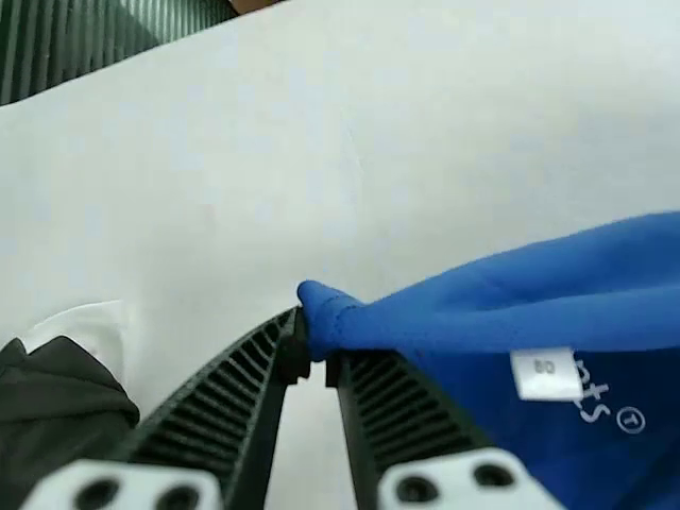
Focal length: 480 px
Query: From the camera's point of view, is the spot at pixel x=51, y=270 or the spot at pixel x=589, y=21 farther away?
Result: The spot at pixel x=51, y=270.
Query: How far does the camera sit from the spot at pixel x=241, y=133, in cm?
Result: 36.2 cm.
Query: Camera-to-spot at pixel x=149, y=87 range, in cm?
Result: 40.5 cm.
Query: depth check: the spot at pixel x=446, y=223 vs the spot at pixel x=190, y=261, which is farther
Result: The spot at pixel x=190, y=261.
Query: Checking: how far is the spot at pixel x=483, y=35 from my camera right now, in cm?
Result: 32.0 cm.
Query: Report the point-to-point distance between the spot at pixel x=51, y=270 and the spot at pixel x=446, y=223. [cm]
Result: 31.4 cm.
